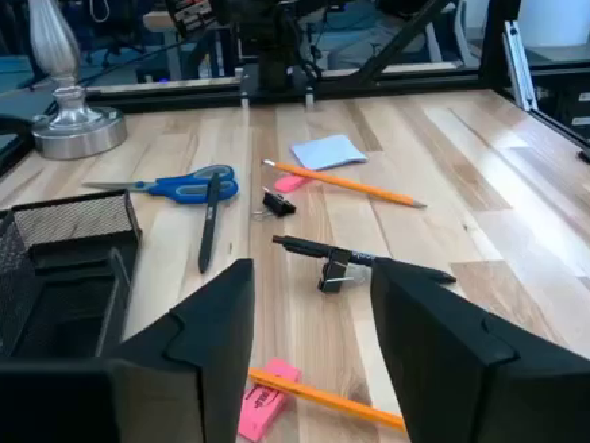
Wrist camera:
Is the sign of range_to(the blue-handled scissors located at 184,188) minus range_to(the pencil located at 328,400) negative or positive?
(A) positive
(B) negative
=> (A) positive
After turning this image 90 degrees to the left, is the blue-handled scissors located at 184,188 in the top or bottom half?
(A) top
(B) bottom
=> (B) bottom
